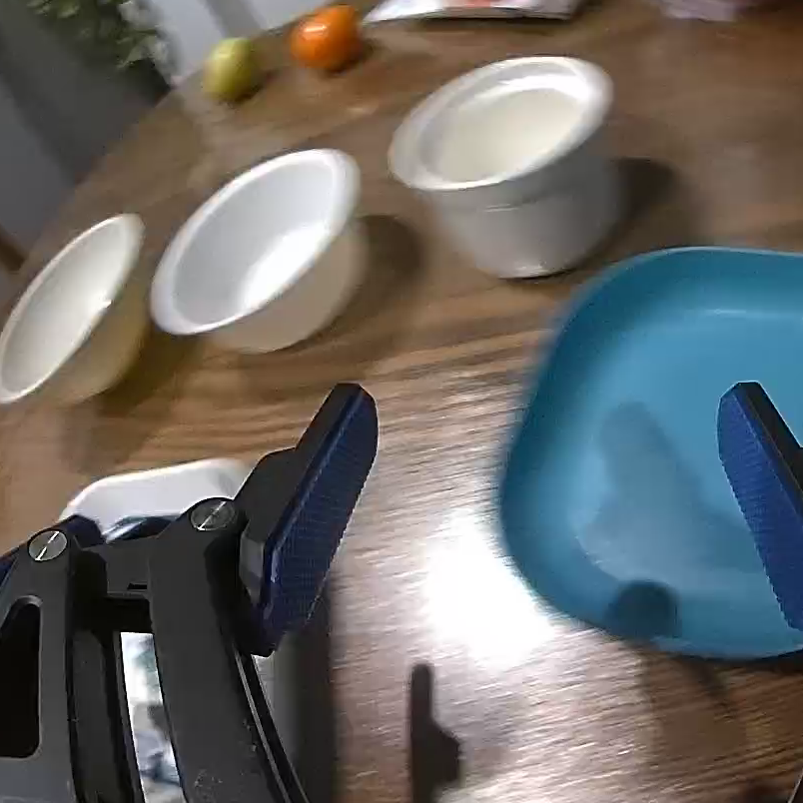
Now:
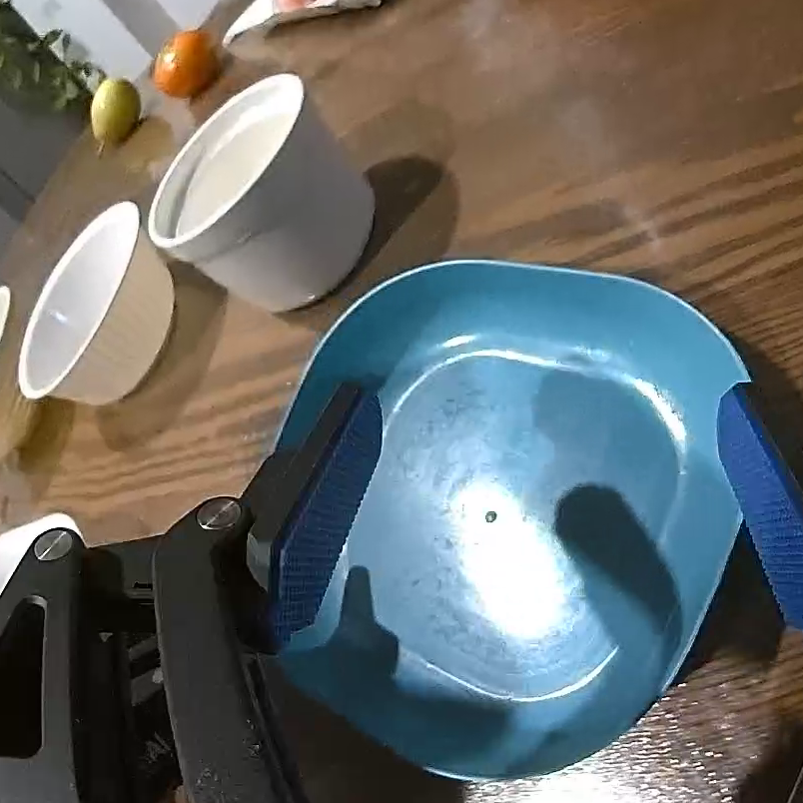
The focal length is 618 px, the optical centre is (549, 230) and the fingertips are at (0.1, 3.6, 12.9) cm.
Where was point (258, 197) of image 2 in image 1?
[573, 155]
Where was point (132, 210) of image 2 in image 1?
[326, 157]
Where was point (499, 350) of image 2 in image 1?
[748, 328]
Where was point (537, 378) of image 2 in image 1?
[785, 351]
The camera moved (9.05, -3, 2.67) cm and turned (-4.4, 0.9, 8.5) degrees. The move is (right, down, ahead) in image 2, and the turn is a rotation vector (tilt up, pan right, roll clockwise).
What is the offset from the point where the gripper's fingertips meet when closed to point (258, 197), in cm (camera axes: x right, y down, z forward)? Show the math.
Match in image 1: (573, 155)
Lens distortion: too large to triangulate
Estimated depth ≈ 18.6 cm
Right of the camera ≈ -9.5 cm
Down from the camera ≈ -1.1 cm
Offset = (right, down, depth) - fingertips = (-9.5, -1.1, 18.6) - (0.1, 3.6, 12.9) = (-9.6, -4.7, 5.7) cm
Between the fingers? no
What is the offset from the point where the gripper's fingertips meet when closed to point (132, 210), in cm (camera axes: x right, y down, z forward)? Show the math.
Match in image 1: (326, 157)
Lens distortion: too large to triangulate
Estimated depth ≈ 26.1 cm
Right of the camera ≈ -21.2 cm
Down from the camera ≈ -1.0 cm
Offset = (right, down, depth) - fingertips = (-21.2, -1.0, 26.1) - (0.1, 3.6, 12.9) = (-21.3, -4.6, 13.2) cm
Between the fingers? no
